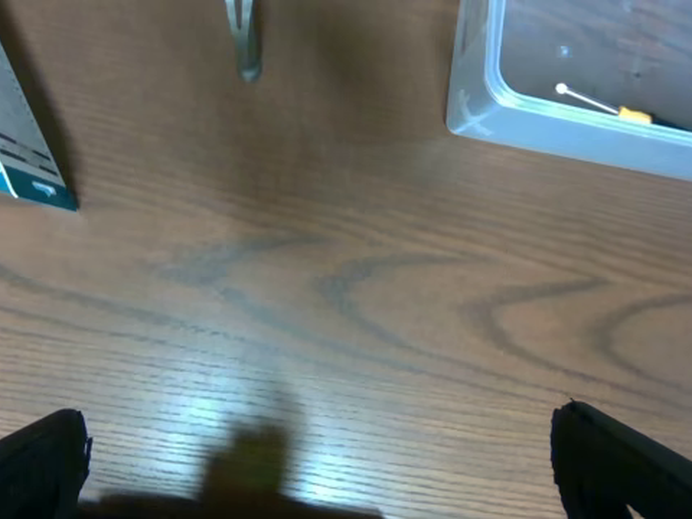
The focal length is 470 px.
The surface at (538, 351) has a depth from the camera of 0.351 m.
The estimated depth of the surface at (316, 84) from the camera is 0.331 m.
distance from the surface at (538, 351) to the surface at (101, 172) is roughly 0.333 m
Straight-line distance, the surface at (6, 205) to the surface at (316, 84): 0.224 m.
